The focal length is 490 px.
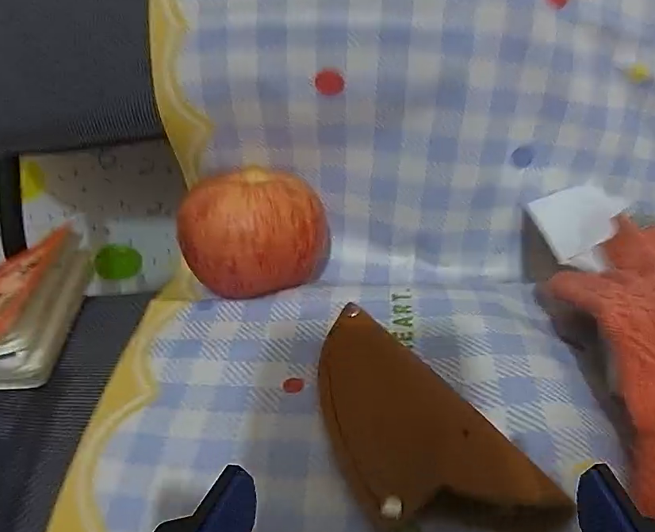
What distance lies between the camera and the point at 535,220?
266mm

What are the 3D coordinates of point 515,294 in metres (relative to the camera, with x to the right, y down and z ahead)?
(0.106, 0.015, 0.261)

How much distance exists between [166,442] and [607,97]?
0.289 m

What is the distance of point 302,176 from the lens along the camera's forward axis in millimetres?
282

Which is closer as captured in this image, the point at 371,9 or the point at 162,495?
the point at 162,495

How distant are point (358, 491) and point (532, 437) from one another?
0.224 ft

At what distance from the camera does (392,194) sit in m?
0.281

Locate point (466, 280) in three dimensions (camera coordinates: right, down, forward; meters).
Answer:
(0.082, 0.008, 0.283)

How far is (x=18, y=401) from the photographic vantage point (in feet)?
0.666

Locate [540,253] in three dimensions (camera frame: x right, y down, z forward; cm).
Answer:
(12.5, -1.0, 27.1)

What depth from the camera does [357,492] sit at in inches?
6.19

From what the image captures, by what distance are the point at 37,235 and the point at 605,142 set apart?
1.555ft

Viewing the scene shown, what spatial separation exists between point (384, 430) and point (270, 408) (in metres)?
0.053

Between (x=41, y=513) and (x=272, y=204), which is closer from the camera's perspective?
(x=41, y=513)

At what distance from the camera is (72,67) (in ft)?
0.770

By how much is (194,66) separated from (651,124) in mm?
267

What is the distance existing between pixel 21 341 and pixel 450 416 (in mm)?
200

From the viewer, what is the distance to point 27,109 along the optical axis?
24.4 cm

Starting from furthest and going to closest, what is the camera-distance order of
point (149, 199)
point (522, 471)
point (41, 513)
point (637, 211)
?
point (149, 199) > point (637, 211) > point (41, 513) > point (522, 471)

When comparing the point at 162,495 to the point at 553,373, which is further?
the point at 553,373

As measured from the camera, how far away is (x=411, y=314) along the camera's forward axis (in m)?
0.238

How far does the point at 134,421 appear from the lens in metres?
0.195

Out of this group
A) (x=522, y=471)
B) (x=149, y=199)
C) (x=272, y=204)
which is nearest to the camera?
(x=522, y=471)
